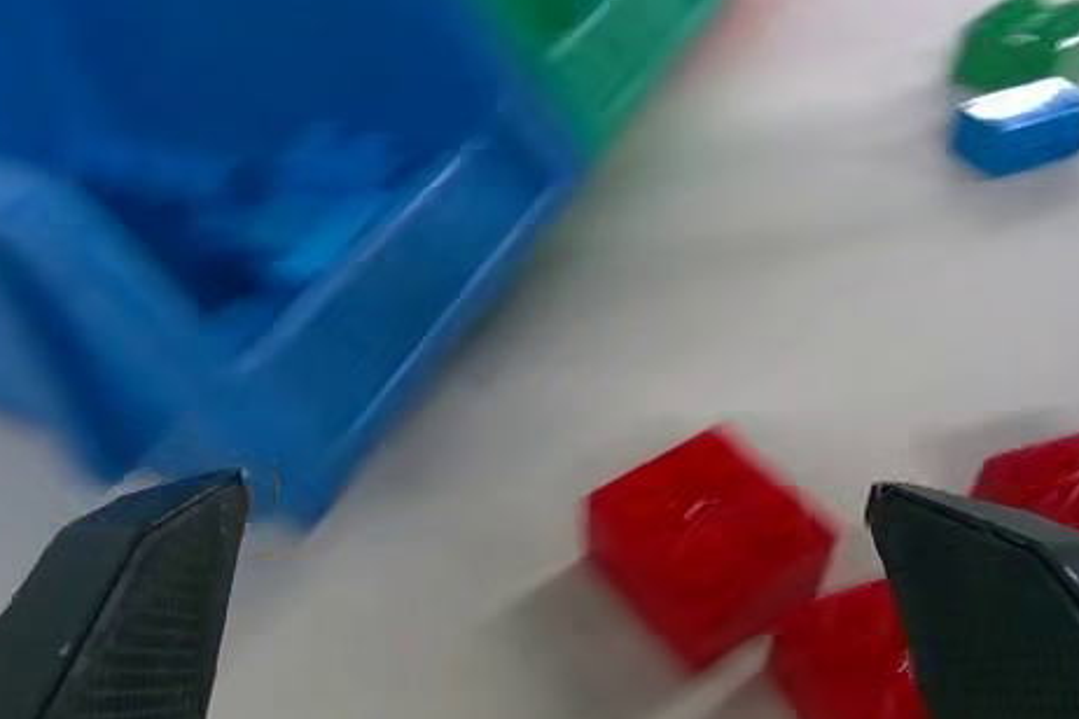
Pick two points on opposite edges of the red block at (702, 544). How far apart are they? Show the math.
True size ~ 3.5 cm
Edge pixels: (630, 604), (780, 481)
Apparent size = sqrt((780 - 630)**2 + (604 - 481)**2) = 194 px
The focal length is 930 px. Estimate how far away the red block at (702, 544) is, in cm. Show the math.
Distance = focal length * true size / apparent size = 930 * 3.5 / 194 = 16.8 cm
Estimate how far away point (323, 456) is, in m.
0.17
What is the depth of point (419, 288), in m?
0.19
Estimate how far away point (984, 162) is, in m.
0.26
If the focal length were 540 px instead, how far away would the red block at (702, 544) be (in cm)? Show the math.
Distance = focal length * true size / apparent size = 540 * 3.5 / 194 = 9.7 cm
